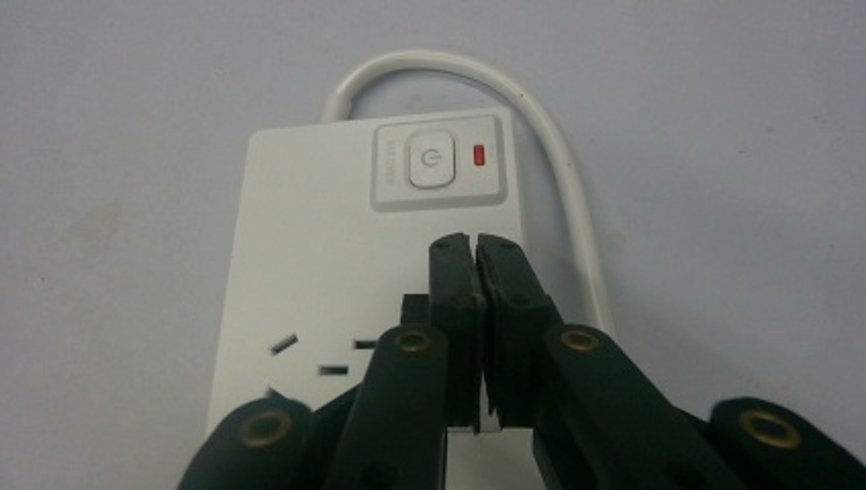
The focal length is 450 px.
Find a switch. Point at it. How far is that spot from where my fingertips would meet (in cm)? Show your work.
Where the fingertips would meet: at (467, 270), depth ≈ 11.2 cm
Switch: at (429, 162), depth ≈ 12.8 cm
Forward = object depth − fingertip depth = 12.8 − 11.2 = 1.6 cm
Right of the fingertips ≈ -0.9 cm
Down from the fingertips ≈ -3.0 cm
Distance = √(forward² + right² + down²) = √(1.6² + (-0.9)² + (-3.0)²) = 3.5 cm
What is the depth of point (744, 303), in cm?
12.8
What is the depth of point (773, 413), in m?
0.057
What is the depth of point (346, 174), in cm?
13.3
